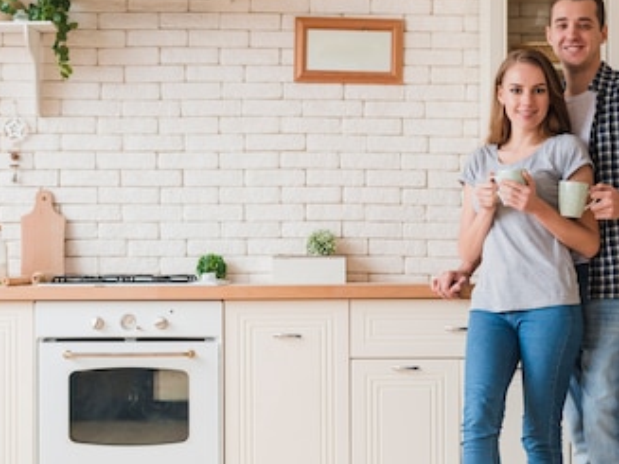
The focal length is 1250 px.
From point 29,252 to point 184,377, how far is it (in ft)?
2.73

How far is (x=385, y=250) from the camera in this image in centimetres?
427

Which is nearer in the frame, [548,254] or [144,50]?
[548,254]

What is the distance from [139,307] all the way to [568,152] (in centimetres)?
133

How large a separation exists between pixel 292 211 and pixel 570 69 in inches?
46.9

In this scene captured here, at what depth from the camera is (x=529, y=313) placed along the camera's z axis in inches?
128

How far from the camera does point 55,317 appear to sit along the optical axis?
145 inches

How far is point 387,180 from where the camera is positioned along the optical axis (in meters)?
4.27

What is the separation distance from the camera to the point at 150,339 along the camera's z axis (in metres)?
3.71

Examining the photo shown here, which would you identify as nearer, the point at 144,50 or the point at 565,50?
the point at 565,50

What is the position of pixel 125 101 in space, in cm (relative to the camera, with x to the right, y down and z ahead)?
(-62, -44, 428)

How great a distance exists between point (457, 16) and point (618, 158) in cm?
107

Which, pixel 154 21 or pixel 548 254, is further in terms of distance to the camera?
pixel 154 21

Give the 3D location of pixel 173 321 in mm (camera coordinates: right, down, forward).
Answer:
(-399, 261, 3689)

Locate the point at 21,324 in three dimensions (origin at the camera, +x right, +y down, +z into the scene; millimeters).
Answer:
(-839, 271, 3699)

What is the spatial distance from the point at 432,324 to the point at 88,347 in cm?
101

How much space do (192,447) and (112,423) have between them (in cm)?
24

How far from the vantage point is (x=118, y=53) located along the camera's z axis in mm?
4278

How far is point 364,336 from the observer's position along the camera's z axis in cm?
367

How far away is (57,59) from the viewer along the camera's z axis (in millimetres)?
4265

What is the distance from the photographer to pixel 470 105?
4.26 meters
